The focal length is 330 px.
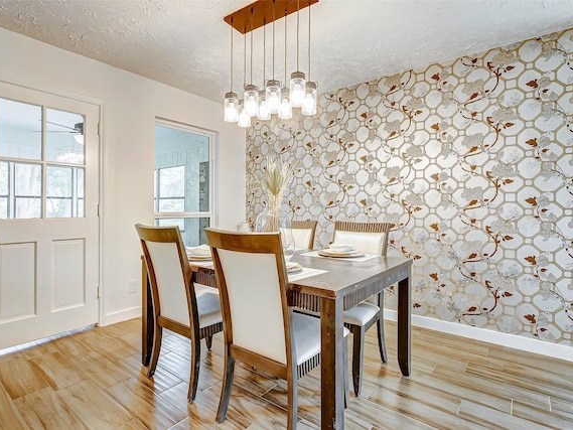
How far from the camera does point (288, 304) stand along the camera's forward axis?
1347 millimetres

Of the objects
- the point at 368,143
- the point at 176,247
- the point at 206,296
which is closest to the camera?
the point at 176,247

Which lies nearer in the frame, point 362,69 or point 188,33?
point 188,33

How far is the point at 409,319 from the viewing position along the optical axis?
200 cm

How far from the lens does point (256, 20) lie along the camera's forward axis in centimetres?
217

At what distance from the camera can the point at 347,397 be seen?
172cm

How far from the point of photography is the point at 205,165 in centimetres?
392

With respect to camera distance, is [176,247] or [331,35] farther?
[331,35]

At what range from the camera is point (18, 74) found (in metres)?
2.39

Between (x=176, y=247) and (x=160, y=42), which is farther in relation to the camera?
(x=160, y=42)

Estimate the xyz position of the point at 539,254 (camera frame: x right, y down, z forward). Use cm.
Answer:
(185, 29, 242)

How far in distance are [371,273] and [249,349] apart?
0.68m

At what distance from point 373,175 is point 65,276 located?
2.84 meters

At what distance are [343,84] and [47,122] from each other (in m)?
2.62

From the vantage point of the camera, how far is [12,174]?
2.38m

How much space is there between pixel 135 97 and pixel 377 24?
7.33 ft

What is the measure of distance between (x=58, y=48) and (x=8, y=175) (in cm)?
108

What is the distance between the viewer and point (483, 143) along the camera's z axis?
8.63ft

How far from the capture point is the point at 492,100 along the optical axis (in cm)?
258

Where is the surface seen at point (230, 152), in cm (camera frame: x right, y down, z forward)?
(-70, -78, 408)

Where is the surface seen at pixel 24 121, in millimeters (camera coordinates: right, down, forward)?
(-1973, -705, 2453)

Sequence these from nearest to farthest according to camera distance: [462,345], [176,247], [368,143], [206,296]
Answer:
[176,247] → [206,296] → [462,345] → [368,143]

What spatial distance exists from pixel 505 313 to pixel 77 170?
3644 millimetres
